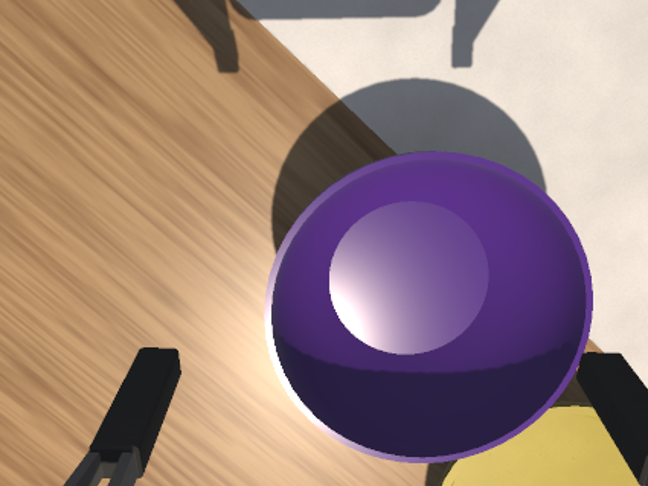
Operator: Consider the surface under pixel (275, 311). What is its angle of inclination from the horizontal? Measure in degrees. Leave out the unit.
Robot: 76
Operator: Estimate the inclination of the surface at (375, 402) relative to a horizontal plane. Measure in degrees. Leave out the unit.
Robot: 59
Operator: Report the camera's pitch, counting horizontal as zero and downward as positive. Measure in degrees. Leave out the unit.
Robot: 75
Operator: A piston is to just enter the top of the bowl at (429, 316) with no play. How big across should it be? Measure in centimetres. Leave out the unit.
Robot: 12
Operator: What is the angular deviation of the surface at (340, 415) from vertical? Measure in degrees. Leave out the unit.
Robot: 14
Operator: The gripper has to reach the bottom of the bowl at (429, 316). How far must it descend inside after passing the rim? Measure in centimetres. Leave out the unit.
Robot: 4
